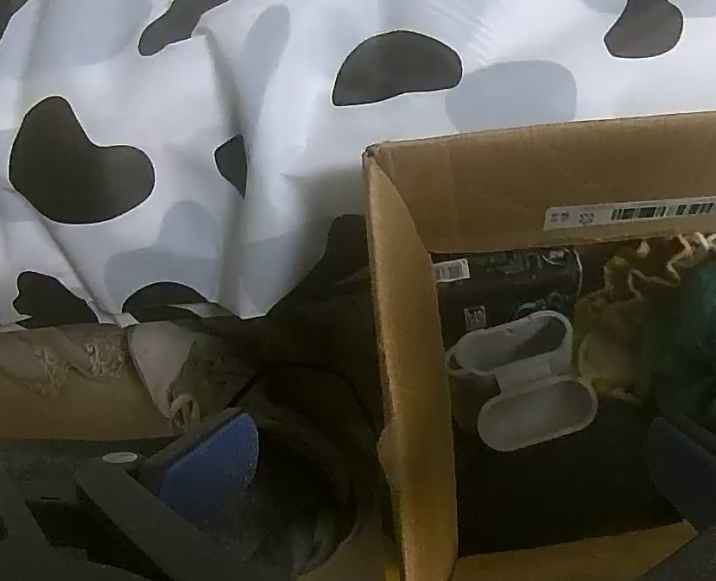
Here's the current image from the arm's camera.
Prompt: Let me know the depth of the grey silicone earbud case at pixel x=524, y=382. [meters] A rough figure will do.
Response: 0.27 m

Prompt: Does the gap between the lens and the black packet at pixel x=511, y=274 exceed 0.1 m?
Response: Yep

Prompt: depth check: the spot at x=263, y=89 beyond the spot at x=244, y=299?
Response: Nope

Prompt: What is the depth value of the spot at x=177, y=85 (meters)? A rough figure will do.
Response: 0.25 m

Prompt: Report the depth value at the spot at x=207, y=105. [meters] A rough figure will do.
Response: 0.25 m

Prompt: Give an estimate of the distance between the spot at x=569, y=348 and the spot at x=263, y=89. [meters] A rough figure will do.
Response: 0.17 m

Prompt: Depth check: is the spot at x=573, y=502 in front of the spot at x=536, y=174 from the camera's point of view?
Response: Nope

